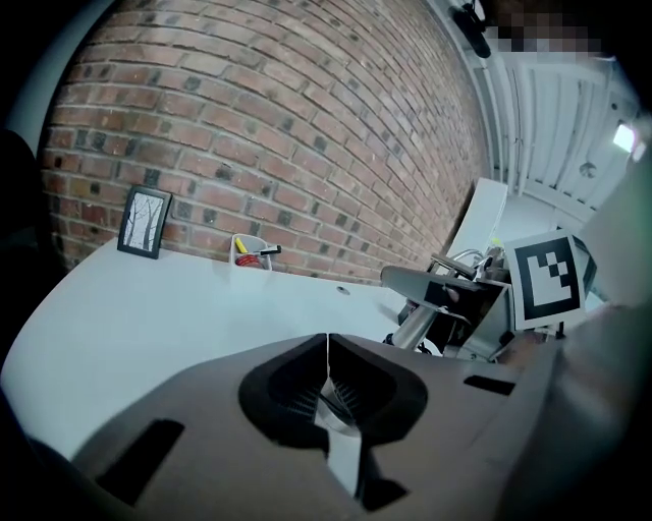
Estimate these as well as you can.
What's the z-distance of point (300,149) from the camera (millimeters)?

Roughly 349 millimeters.

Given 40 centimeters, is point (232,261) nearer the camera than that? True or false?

True.

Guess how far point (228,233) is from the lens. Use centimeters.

Roughly 36.4 centimeters.

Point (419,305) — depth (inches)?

Roughly 6.5 inches.

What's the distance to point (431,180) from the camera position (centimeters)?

Roughly 67.0 centimeters.

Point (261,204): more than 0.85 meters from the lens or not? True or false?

False.

